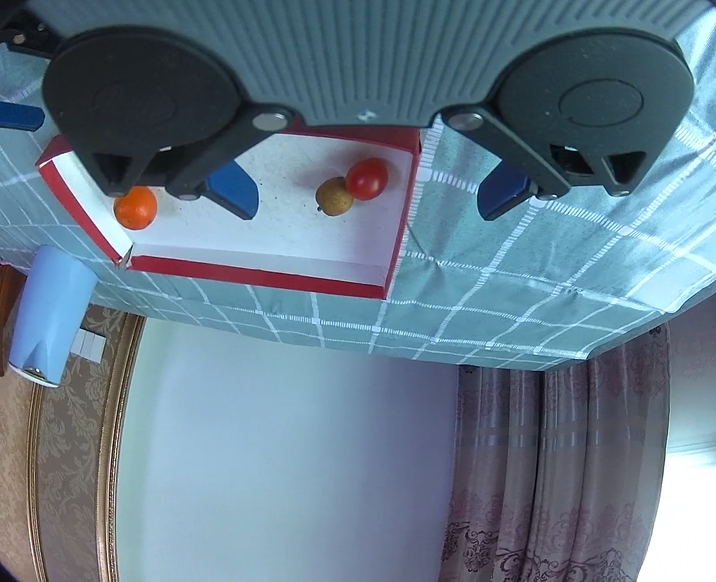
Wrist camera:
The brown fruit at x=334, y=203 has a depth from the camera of 21.8 centimeters.
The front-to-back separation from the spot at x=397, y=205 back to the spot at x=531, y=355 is 31.8 centimeters.
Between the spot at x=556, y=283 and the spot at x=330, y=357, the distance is 98.5 centimeters.
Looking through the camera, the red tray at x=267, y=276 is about 32.8 centimeters away.
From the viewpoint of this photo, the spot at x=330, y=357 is 120.7 centimeters away.
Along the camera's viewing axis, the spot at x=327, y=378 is 117.9 centimeters out.
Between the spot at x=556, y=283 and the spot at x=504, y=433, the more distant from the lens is the spot at x=504, y=433.
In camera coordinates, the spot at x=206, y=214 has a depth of 27.8 centimeters.
